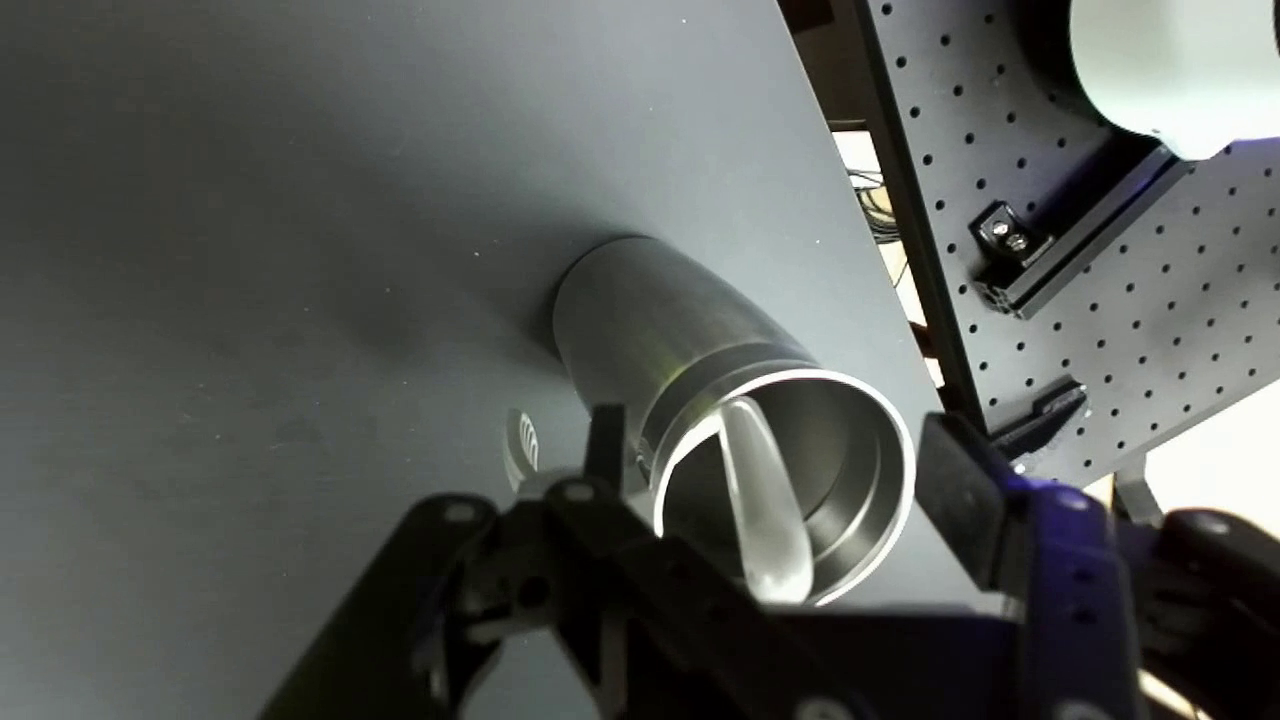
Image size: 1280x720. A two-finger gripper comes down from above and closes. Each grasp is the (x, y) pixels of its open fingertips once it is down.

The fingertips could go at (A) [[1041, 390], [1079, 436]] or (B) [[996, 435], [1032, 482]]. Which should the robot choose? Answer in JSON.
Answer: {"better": "A", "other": "slips"}

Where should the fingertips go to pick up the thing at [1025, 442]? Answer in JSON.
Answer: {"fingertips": [[1002, 453], [1093, 389]]}

